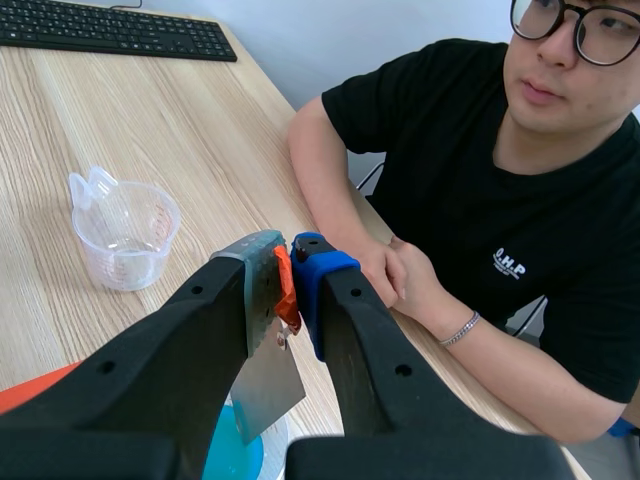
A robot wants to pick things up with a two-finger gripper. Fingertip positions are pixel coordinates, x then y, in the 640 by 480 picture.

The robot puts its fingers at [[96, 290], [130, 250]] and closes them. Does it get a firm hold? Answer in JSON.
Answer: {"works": true}

